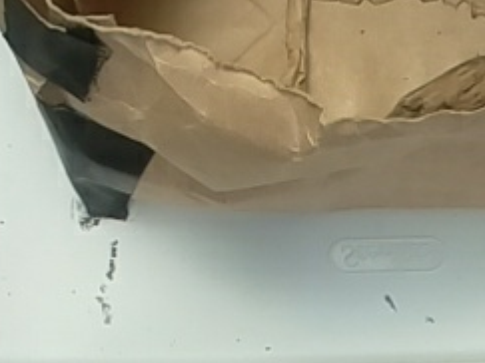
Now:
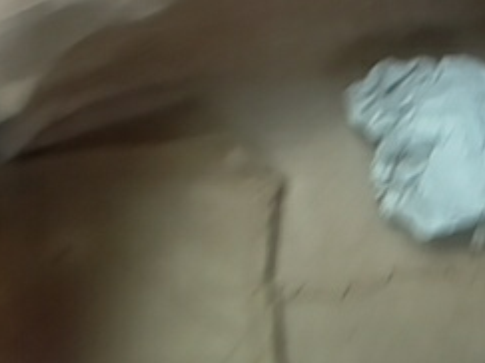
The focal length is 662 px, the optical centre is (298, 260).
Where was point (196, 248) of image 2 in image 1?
out of view
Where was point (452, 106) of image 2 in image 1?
out of view
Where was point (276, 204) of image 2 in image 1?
out of view
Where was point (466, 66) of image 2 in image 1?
out of view
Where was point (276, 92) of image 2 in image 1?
out of view
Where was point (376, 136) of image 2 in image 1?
out of view
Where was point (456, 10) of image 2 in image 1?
out of view
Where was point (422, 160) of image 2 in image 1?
out of view
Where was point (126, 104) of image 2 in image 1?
out of view
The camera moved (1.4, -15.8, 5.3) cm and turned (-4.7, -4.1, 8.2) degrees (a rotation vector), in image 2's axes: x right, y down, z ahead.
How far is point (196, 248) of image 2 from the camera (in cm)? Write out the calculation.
Same point in image 1: out of view, so can't triangulate
Estimated depth ~ 23.1 cm
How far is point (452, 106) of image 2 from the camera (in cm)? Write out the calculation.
Same point in image 1: out of view, so can't triangulate
Estimated depth ~ 18.7 cm
